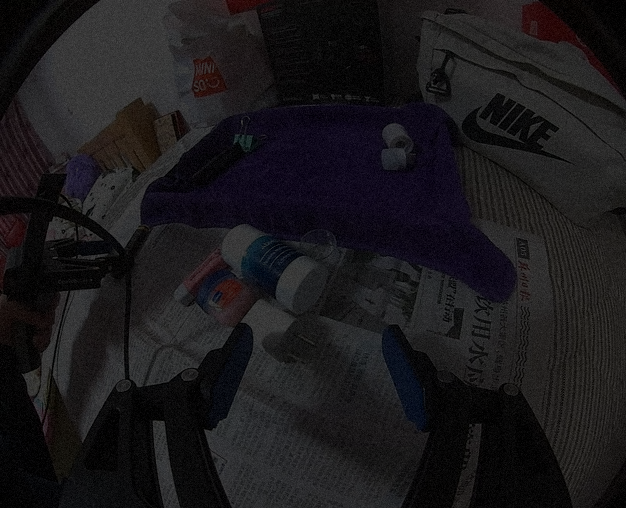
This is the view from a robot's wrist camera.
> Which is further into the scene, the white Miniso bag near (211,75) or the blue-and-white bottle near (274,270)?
the white Miniso bag
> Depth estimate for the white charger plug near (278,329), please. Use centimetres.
13.2 cm
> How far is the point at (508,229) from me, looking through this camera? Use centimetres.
16.3 cm
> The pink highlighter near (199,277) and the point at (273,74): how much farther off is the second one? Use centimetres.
16.7 cm
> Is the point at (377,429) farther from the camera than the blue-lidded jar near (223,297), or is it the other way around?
the blue-lidded jar near (223,297)
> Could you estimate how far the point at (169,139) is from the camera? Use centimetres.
67.4 cm
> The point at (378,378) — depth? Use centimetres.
13.0 cm
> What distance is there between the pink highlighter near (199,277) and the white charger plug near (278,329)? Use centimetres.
9.3 cm
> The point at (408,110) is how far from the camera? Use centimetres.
24.7 cm
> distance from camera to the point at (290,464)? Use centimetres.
10.5 cm
